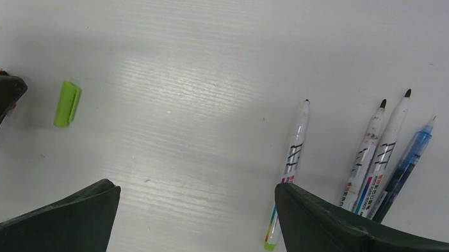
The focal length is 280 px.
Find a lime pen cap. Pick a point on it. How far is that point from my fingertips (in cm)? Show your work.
Where the fingertips would meet: pixel (195, 186), depth ≈ 14.9 cm
Lime pen cap: pixel (67, 105), depth ≈ 24.5 cm
Forward = object depth - fingertip depth = 24.5 - 14.9 = 9.6 cm
Right of the fingertips ≈ -11.6 cm
Down from the fingertips ≈ -6.0 cm
Distance = √(forward² + right² + down²) = √(9.6² + (-11.6)² + (-6.0)²) = 16.2 cm
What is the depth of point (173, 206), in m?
0.252
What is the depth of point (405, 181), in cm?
21.3
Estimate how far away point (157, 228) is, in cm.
25.7
